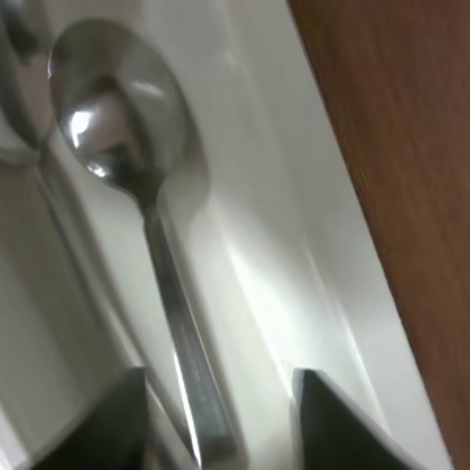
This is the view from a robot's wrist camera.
<question>The metal spoon @ (x=115, y=93), left of the hand or right of it?</question>
<answer>Left.</answer>
<question>How much reach is still needed along the approach axis to get level with the metal spoon @ (x=115, y=93)? Report lengths in cm.</question>
<answer>8.5 cm.</answer>
